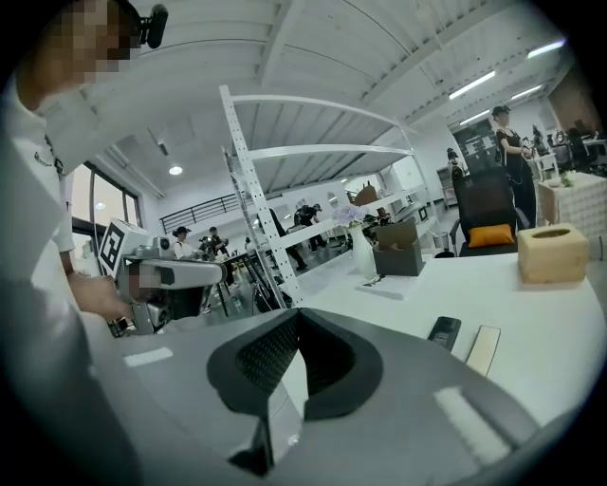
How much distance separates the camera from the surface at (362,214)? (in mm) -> Approx. 520 mm.
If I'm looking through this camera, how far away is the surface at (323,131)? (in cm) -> Approx. 123 cm.
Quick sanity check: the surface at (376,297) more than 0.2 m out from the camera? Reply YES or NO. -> YES.
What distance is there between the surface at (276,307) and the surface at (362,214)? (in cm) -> Approx. 113 cm.
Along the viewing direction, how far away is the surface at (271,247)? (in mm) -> Approx. 582 mm.
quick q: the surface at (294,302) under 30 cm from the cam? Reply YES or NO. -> NO.
